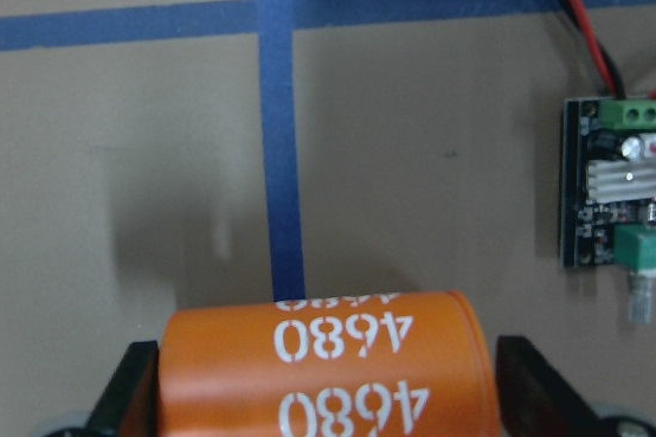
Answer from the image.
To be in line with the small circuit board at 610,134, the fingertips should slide 0.08 m right.
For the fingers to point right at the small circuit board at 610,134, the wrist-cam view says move up.
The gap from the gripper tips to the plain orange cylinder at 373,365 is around 0.03 m.
